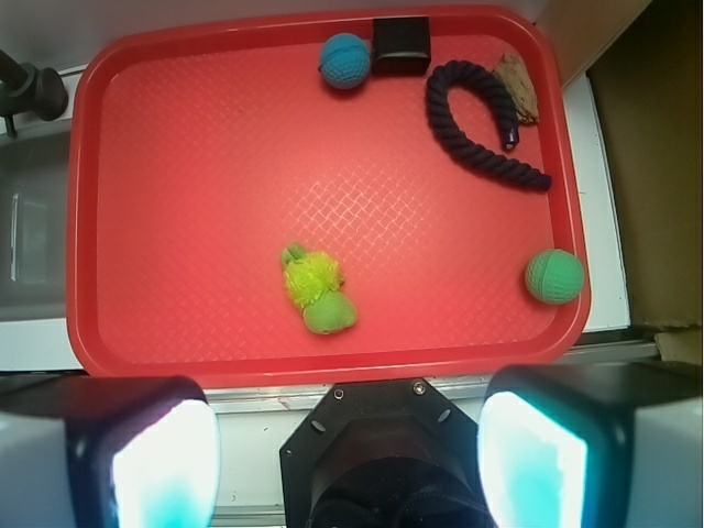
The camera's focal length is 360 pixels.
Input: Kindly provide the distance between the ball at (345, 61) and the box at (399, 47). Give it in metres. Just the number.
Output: 0.049
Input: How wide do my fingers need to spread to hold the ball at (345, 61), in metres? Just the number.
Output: 0.041
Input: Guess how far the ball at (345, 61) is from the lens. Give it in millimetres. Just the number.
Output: 286
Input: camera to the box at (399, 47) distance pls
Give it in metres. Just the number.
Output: 0.294
